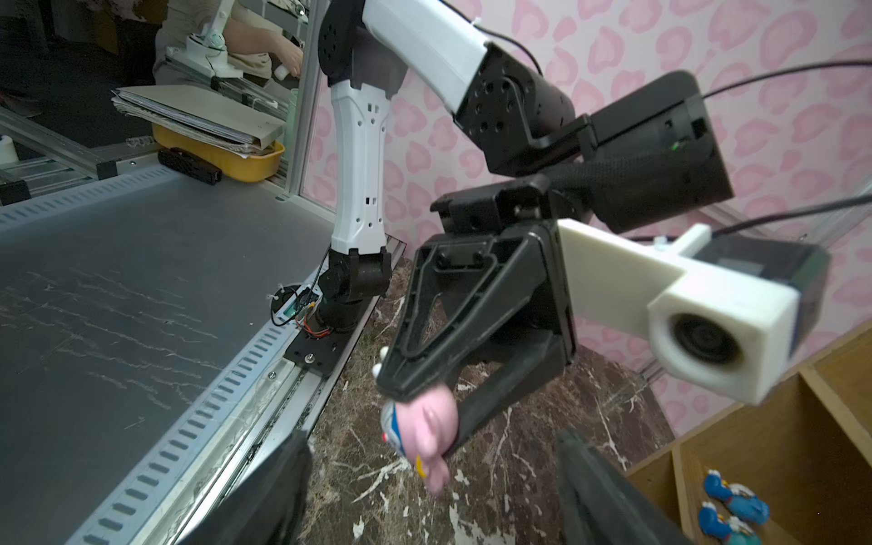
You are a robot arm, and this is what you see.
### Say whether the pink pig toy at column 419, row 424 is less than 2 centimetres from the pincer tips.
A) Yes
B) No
A

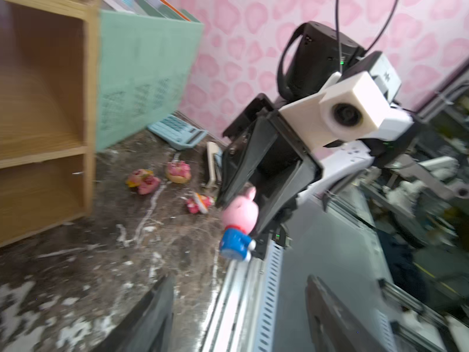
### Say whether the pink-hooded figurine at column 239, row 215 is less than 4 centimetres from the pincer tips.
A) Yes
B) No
B

